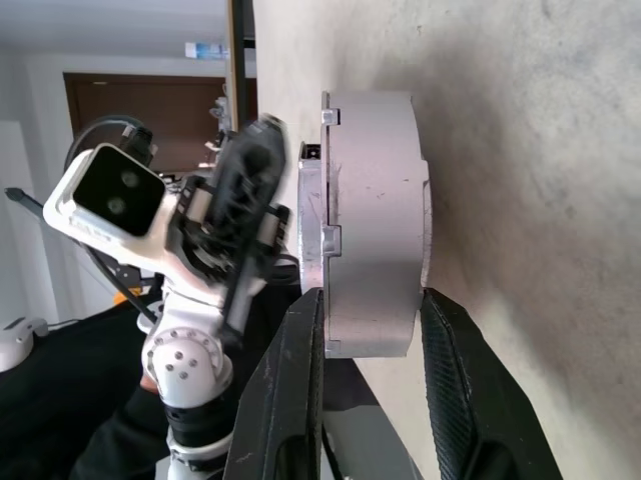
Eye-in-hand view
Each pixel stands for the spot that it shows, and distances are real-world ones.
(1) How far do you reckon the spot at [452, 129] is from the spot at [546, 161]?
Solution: 0.041 meters
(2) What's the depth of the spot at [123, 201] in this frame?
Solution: 0.189 meters
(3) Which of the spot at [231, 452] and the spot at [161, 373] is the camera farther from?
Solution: the spot at [161, 373]
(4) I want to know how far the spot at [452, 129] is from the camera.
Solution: 0.129 meters
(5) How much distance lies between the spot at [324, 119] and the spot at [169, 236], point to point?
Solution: 0.116 meters
